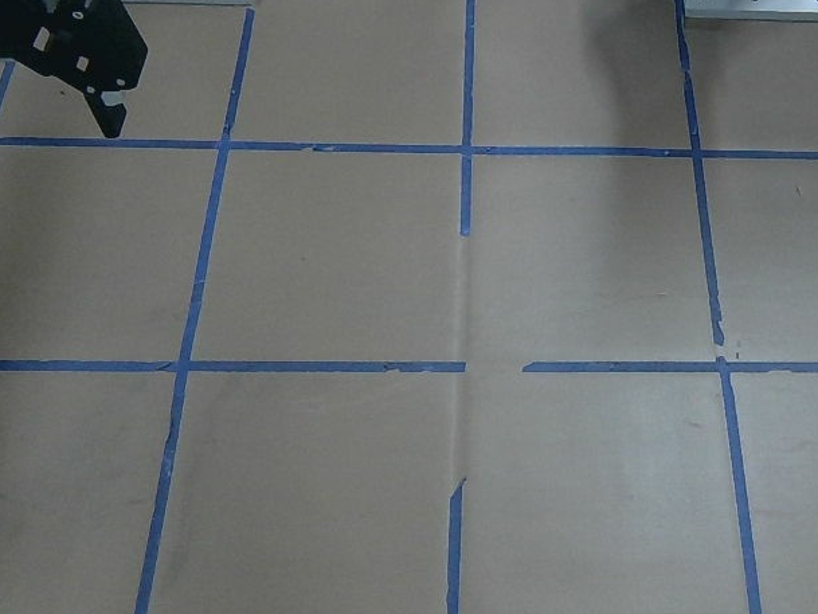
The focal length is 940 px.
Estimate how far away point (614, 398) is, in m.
0.84
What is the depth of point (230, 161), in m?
0.95
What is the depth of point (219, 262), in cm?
89.6
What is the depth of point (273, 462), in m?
0.80
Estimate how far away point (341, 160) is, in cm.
95.7
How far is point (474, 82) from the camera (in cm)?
101.3
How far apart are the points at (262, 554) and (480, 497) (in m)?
0.18
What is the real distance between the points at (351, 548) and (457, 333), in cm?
20.8
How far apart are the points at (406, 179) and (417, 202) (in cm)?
2.6
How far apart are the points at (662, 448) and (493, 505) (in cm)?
15.7
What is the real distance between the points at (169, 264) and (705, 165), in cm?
54.2
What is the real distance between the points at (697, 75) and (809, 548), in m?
0.51
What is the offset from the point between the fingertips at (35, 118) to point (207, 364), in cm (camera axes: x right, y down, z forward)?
-0.7, 18.6, 30.2
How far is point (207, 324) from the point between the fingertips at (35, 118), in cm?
35.6
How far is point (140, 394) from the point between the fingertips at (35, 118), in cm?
36.2
